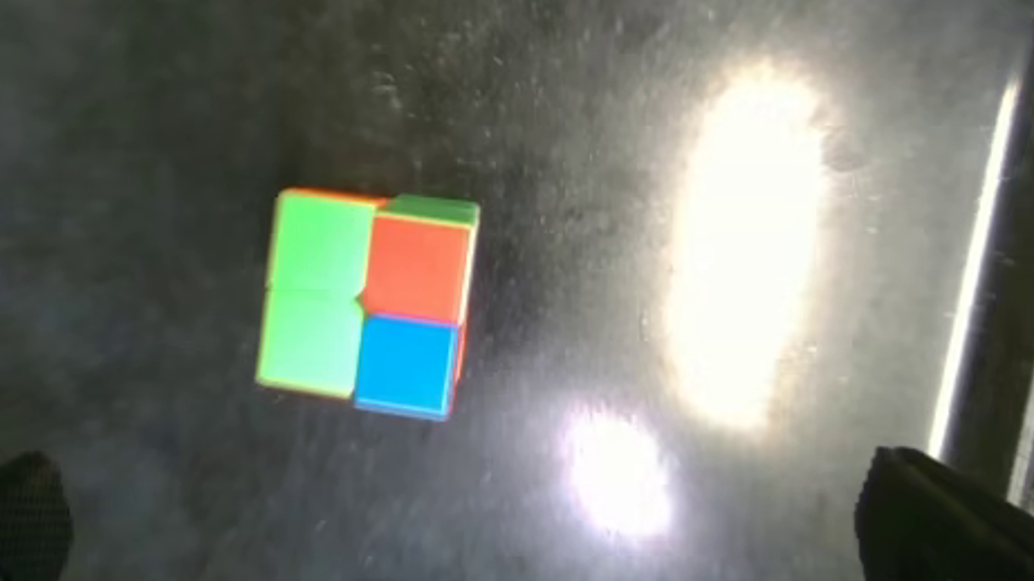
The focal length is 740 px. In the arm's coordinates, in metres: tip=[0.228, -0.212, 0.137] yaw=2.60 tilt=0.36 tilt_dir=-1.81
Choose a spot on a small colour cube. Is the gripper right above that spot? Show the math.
Small colour cube: at (373, 306)
Where the gripper would land: (463, 317)
Offset right in the picture: about -0.023 m
Offset up in the picture: about 0.002 m
Picture right, in the arm's axes = (cos(yaw), sin(yaw)) = (cos(2.60), sin(2.60)) = (-0.857, 0.516)
Picture up, in the arm's axes = (-sin(yaw), cos(yaw)) = (-0.516, -0.857)
Move = offset right * picture right + offset up * picture up = -0.023 * (-0.857, 0.516) + 0.002 * (-0.516, -0.857) = (0.019, -0.014) m
Target = tip + move = (0.228, -0.212) + (0.019, -0.014) = (0.247, -0.226) m
Length of the move = sqrt(0.019^2 + (-0.014)^2) = 0.024 m
Lined up (within 0.02 m)? 0.024 >= 0.02, so no
